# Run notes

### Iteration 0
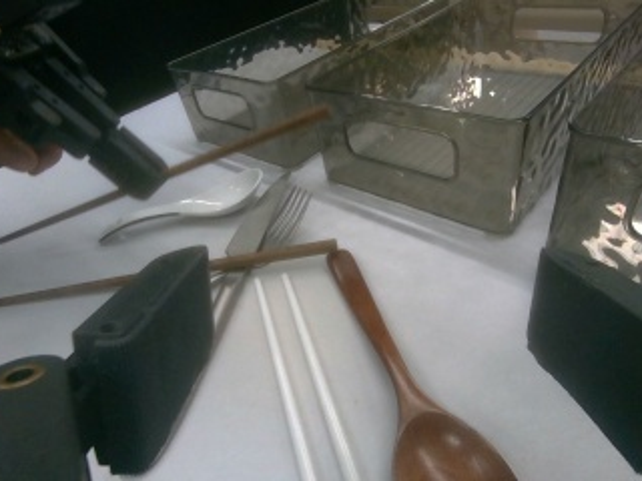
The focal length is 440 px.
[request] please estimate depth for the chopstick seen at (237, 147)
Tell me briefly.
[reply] It's 27.3 centimetres away.

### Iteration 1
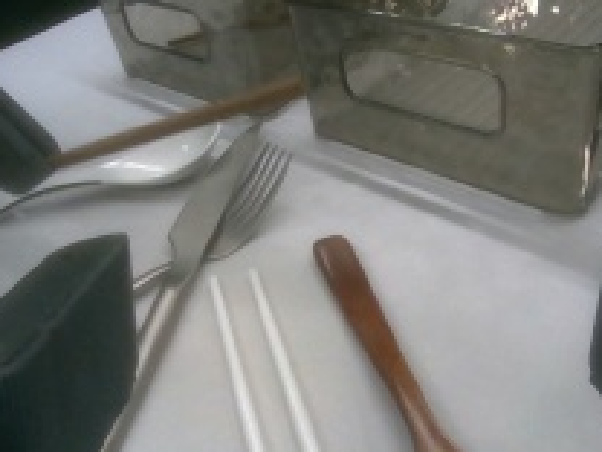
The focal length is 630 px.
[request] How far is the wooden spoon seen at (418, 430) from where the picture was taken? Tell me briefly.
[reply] 18.7 centimetres.
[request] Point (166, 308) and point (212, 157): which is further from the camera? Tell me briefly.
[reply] Point (212, 157) is further away.
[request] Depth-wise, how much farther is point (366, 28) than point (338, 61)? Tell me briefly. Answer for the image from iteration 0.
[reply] Something like 19.2 centimetres.
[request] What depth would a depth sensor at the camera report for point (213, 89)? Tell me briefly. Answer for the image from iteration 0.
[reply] I'd say 37.3 centimetres.
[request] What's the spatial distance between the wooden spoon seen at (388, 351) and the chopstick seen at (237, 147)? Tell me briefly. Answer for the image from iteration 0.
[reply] About 15.4 centimetres, straight-line.
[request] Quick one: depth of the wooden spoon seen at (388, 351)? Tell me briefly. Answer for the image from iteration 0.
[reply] It's about 20.3 centimetres away.
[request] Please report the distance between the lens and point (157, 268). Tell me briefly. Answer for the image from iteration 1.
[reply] 27.4 centimetres or so.
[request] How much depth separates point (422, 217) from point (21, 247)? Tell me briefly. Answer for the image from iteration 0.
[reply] Depth difference is 5.8 centimetres.
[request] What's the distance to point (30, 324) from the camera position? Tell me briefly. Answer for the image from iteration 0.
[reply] I'd estimate 27.6 centimetres.
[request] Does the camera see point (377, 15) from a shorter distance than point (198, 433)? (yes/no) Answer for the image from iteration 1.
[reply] No
